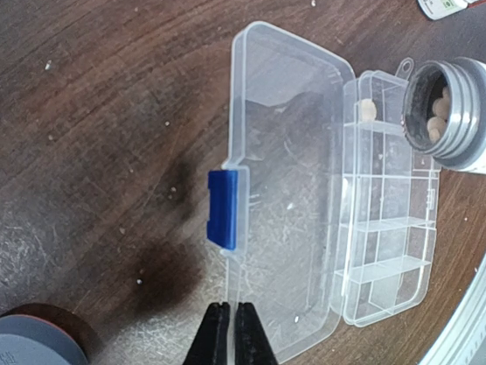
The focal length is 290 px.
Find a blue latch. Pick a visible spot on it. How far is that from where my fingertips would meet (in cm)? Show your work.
Where the fingertips would meet: at (231, 316), depth ≈ 9.3 cm
Blue latch: at (223, 181), depth ≈ 9.1 cm
Forward = object depth - fingertip depth = 9.1 - 9.3 = -0.2 cm
Right of the fingertips ≈ -0.2 cm
Down from the fingertips ≈ -4.7 cm
Straight-line distance = √(forward² + right² + down²) = √((-0.2)² + (-0.2)² + (-4.7)²) = 4.7 cm
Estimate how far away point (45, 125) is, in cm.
9.7
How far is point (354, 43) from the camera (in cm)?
14.3
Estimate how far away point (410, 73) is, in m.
0.159
